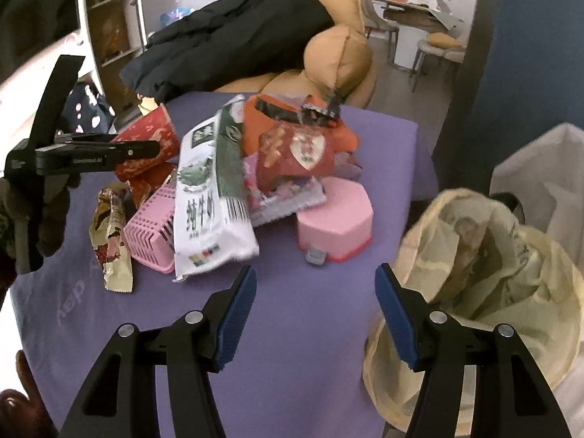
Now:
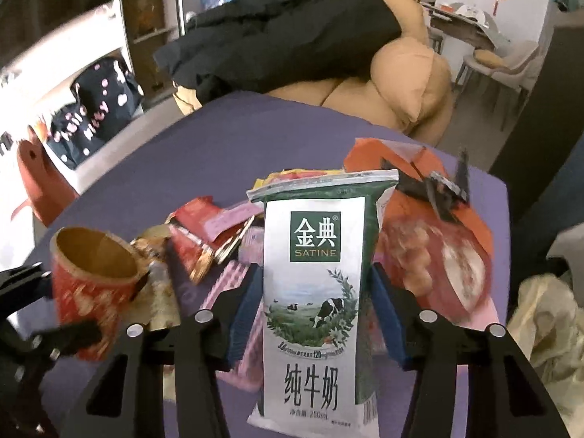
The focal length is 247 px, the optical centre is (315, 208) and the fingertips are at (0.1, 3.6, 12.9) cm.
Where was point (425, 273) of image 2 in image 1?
[276, 152]
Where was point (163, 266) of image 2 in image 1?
[119, 199]
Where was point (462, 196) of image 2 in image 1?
[330, 116]
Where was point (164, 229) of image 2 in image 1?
[124, 183]
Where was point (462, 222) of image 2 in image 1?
[335, 134]
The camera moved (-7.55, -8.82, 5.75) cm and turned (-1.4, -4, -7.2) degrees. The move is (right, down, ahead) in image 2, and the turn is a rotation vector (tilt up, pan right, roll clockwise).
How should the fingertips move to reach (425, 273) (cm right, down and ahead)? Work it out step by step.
Same point in image 1: (276, 152)
Lens distortion: significant, but it mostly cancels in the depth
Without the rotation = (276, 152) rotated by (1.4, 4, 7.2) degrees = (301, 143)
Disparity in y = 143 - 273 = -130 px
Pixels from centre = 143 - 208 = -65 px
Depth = (focal length * move down - pixels from centre * move ahead) / disparity = (247 * (-8.82) - (-65) * 5.75) / (-130) = (-2178.54 - (-373.75)) / (-130) = -1804.79 / (-130) = 13.9 cm
Right of the camera: about 6.8 cm
Down from the camera: about 4.0 cm
From the fingertips = (right, down, depth) - fingertips = (6.8, 4.0, 13.9) - (0.1, 3.6, 12.9) = (6.7, 0.4, 1.0) cm
Would closing now pinch that exact spot? no
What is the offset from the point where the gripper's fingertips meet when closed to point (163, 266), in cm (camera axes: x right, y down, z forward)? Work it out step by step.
Same point in image 1: (119, 199)
Lens distortion: too large to triangulate
Depth: about 16.7 cm
Right of the camera: about -12.2 cm
Down from the camera: about 4.7 cm
From the fingertips = (right, down, depth) - fingertips = (-12.2, 4.7, 16.7) - (0.1, 3.6, 12.9) = (-12.3, 1.1, 3.8) cm
Would closing now pinch that exact spot? no
